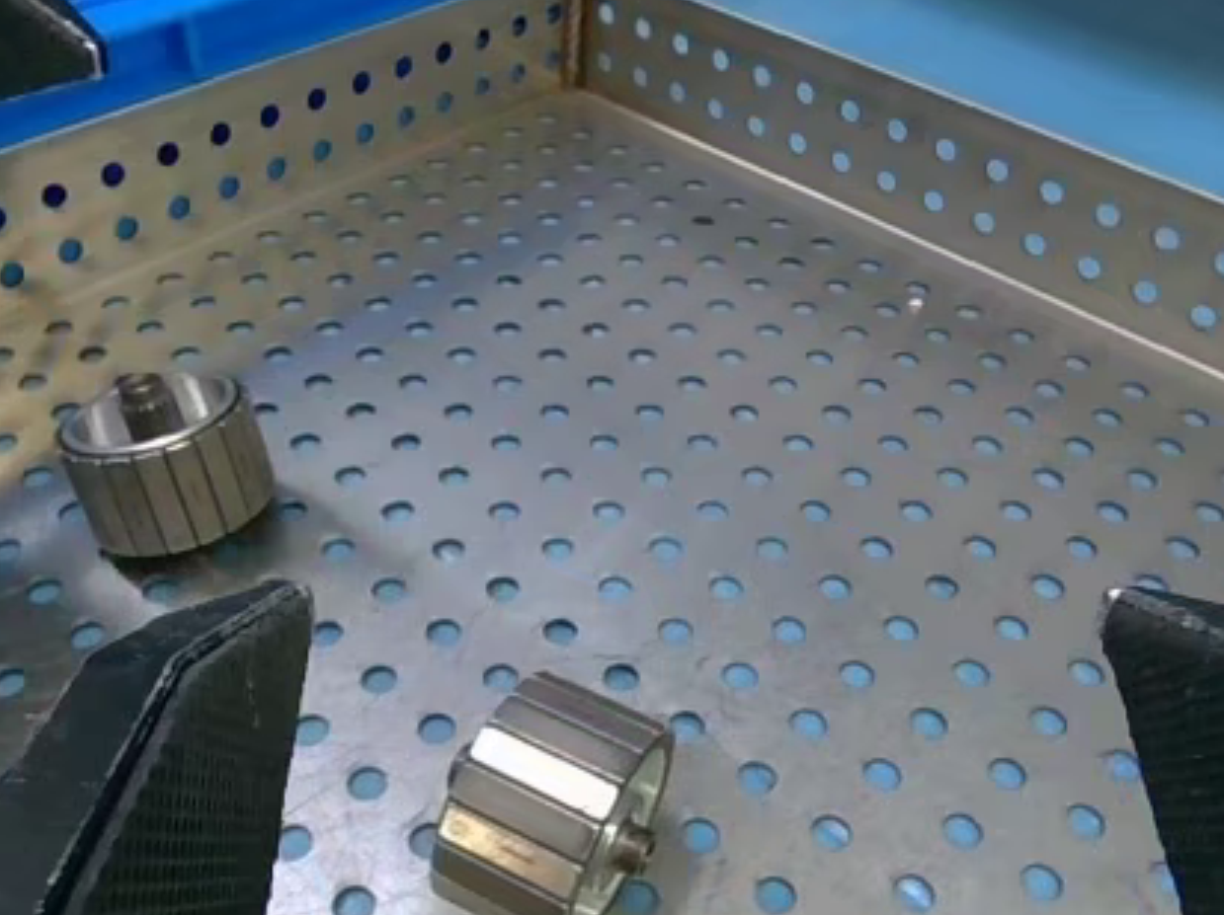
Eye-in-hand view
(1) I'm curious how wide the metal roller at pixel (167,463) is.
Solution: Around 0.035 m across.
